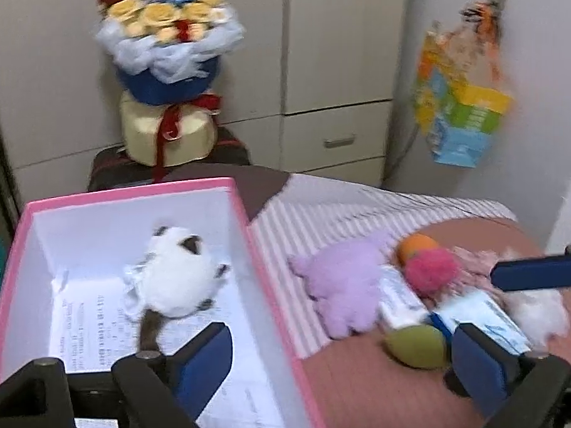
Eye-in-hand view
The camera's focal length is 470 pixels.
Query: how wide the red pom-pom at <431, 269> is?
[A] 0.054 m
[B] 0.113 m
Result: A
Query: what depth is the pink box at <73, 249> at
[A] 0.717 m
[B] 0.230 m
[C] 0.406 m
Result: C
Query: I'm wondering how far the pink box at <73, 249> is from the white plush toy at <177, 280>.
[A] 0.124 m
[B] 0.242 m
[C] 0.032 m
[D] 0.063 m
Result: A
